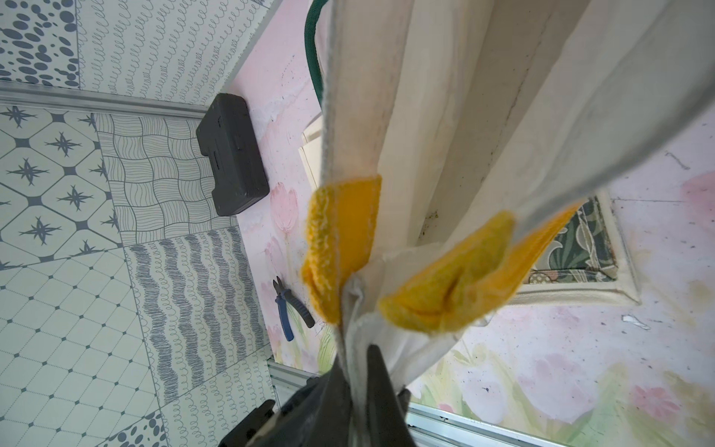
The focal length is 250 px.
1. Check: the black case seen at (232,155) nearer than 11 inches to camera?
no
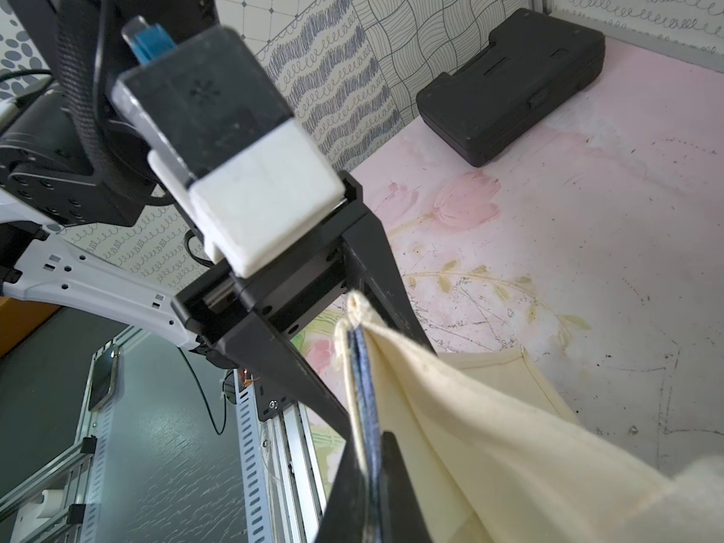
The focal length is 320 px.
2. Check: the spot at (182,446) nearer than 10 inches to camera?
no
